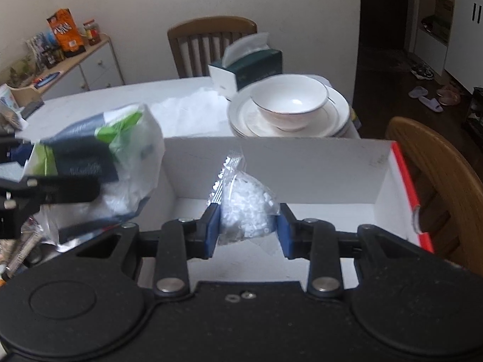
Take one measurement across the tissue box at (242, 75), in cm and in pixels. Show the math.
Real size ≈ 16.0 cm
Edge pixels: (212, 82), (282, 66)
Size in the image = √((282 − 212)² + (82 − 66)²) = 72 px
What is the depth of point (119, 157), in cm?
13.3
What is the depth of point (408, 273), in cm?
5.4
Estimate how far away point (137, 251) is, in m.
0.08
